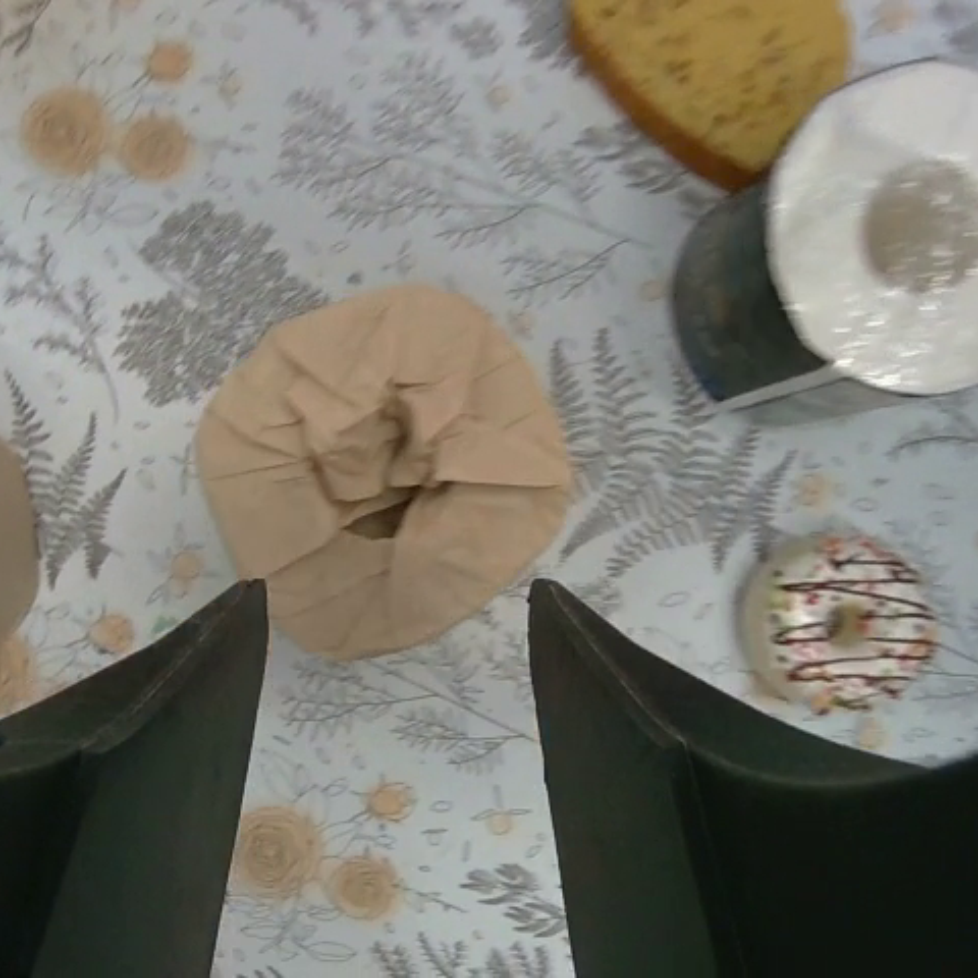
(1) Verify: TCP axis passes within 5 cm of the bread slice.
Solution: no
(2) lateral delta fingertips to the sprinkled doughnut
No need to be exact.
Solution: right by 17 cm
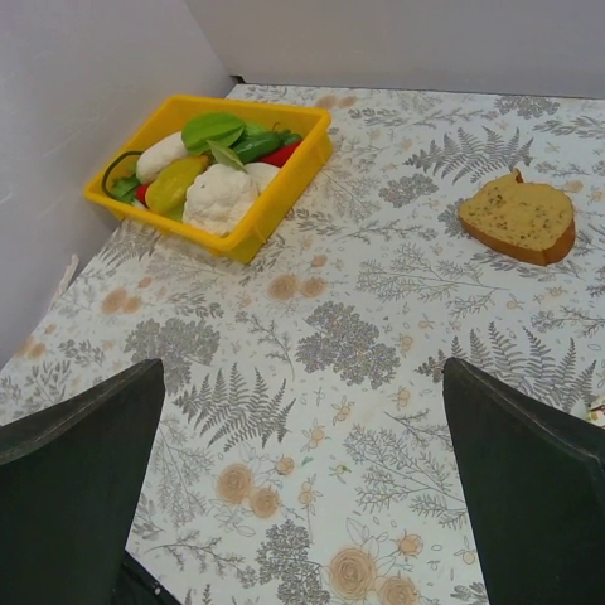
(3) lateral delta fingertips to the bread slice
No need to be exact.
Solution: right by 22 cm
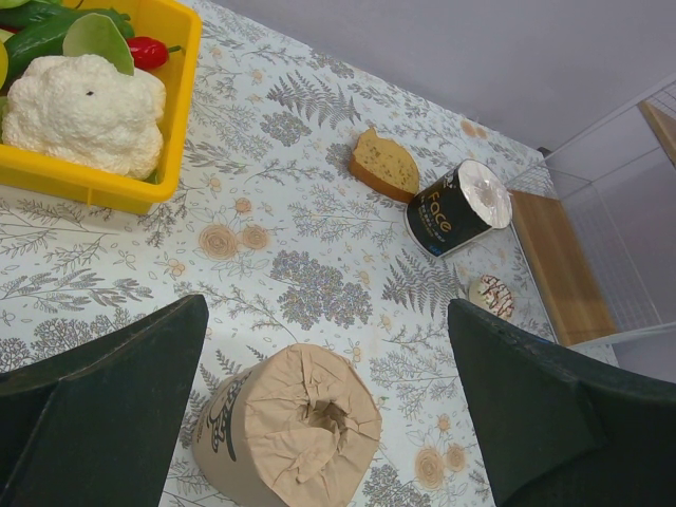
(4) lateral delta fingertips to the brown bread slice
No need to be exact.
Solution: right by 7 cm
